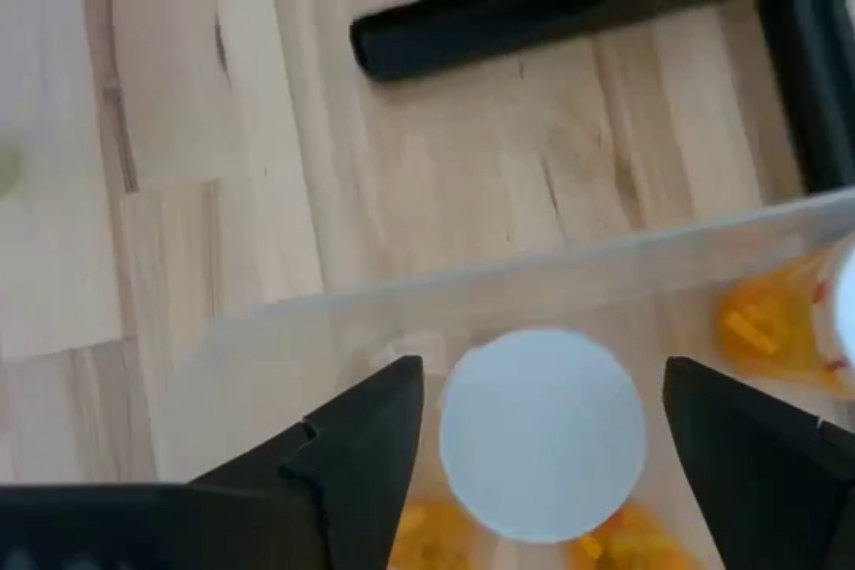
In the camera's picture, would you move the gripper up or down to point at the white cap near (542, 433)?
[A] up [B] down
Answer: B
